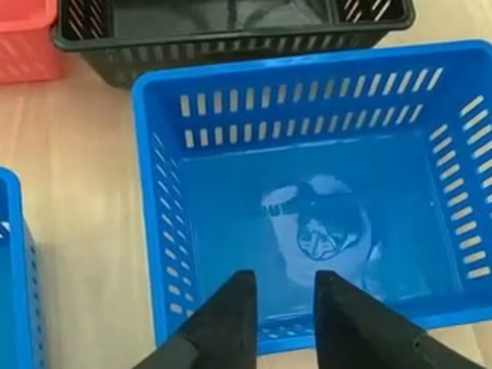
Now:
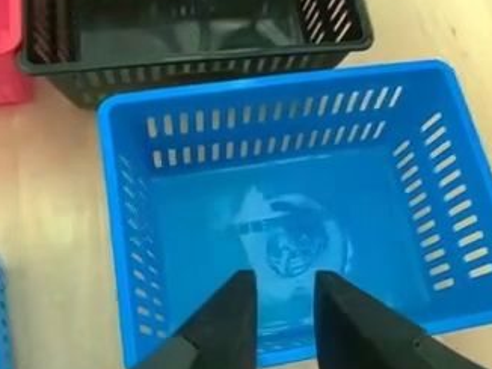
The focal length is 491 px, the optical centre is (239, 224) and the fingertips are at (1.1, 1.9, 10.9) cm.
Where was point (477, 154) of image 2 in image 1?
out of view
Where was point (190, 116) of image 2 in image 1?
[224, 95]
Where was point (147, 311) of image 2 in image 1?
[177, 290]
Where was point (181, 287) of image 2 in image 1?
[210, 268]
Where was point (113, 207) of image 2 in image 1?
[146, 186]
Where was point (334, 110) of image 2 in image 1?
[370, 92]
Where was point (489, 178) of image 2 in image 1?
out of view
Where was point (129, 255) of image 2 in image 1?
[161, 234]
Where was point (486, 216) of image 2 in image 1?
out of view
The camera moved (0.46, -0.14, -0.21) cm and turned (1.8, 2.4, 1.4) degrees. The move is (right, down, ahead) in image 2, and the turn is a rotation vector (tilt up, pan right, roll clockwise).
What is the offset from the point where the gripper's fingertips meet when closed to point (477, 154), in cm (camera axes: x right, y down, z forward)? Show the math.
In image 1: out of view, so can't triangulate
Depth ≈ 19.9 cm
Right of the camera = (x - centre x) × depth / focal length = (477 - 239) × 19.9 / 491 = 9.6 cm
Down from the camera = (y - centre y) × depth / focal length = (154 - 224) × 19.9 / 491 = -2.8 cm
From the fingertips = (right, down, depth) - fingertips = (9.6, -2.8, 19.9) - (1.1, 1.9, 10.9) = (8.5, -4.7, 9.0) cm
Is that point where the fingertips would close? no
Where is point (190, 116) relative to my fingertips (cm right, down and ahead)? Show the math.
In image 1: (224, 95)
Lens distortion: small, but the point shifts too little to triangulate reliably
Depth ≈ 20.4 cm
Right of the camera = (x - centre x) × depth / focal length = (190 - 239) × 20.4 / 491 = -2.0 cm
Down from the camera = (y - centre y) × depth / focal length = (116 - 224) × 20.4 / 491 = -4.5 cm
From the fingertips = (right, down, depth) - fingertips = (-2.0, -4.5, 20.4) - (1.1, 1.9, 10.9) = (-3.1, -6.4, 9.5) cm
Is that point where the fingertips would close? no
